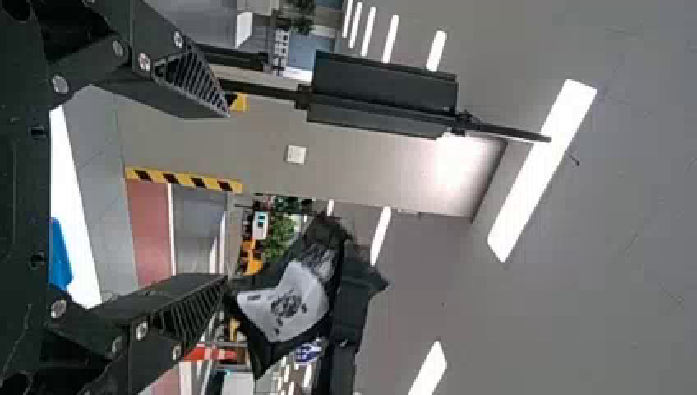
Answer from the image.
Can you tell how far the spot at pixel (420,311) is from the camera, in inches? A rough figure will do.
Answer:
roughly 148 in
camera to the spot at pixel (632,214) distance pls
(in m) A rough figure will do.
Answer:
roughly 1.63 m
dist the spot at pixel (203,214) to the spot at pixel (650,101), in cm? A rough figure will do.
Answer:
roughly 482 cm
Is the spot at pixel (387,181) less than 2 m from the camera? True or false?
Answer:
false
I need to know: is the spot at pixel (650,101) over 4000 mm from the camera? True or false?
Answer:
false
